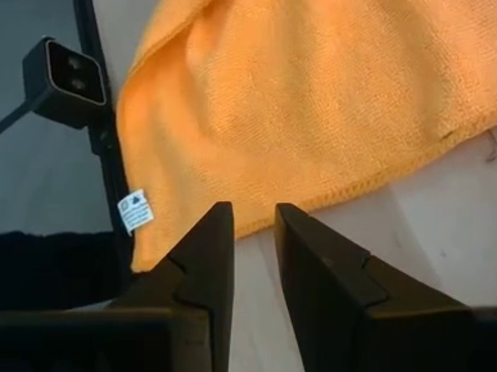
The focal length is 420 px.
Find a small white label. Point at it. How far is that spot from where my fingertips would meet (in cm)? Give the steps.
Where the fingertips would meet: pixel (265, 221), depth ≈ 10.9 cm
Small white label: pixel (134, 211), depth ≈ 25.4 cm
Ahead = object depth - fingertip depth = 25.4 - 10.9 = 14.5 cm
Right of the fingertips ≈ -6.6 cm
Down from the fingertips ≈ 1.8 cm
Total distance = √(ahead² + right² + down²) = √(14.5² + (-6.6)² + 1.8²) = 16.0 cm
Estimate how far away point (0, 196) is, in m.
1.690
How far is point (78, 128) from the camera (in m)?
0.283
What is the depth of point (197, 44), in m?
0.259
